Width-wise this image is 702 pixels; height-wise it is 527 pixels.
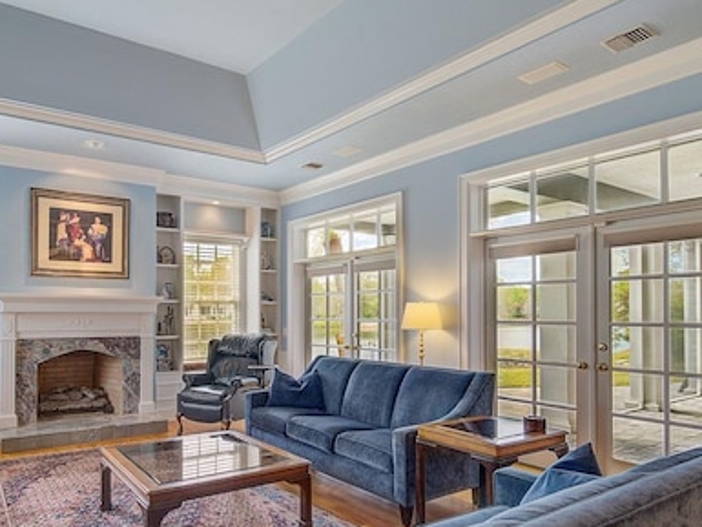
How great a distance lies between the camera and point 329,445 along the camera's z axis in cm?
356

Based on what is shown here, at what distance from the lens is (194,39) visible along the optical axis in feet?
14.0

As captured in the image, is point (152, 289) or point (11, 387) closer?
point (11, 387)

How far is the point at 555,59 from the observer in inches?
147

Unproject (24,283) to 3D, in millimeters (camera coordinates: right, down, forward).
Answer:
(-3230, 191, 4842)

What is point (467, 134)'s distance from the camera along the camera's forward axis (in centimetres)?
486

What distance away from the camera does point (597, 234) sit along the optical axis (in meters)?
4.17

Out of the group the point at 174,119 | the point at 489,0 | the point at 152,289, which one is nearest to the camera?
the point at 489,0

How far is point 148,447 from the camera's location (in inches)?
123

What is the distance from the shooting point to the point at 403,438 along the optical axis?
3.06m

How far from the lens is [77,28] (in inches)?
156

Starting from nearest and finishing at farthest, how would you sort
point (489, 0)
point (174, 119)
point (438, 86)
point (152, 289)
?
point (489, 0) → point (438, 86) → point (174, 119) → point (152, 289)

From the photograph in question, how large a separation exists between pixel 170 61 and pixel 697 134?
12.5ft

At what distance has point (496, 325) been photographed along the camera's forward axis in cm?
475

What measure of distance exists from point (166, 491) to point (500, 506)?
1480 mm

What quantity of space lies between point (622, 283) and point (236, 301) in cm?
434

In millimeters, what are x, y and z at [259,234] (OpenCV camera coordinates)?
(-1205, -363, 6833)

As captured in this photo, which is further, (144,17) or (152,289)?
(152,289)

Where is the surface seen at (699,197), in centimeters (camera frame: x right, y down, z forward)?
(206, -37, 369)

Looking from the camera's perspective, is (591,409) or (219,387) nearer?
(591,409)

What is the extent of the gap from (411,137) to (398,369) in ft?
7.17

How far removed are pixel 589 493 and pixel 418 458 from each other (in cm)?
185

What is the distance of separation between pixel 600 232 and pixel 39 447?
4932 mm
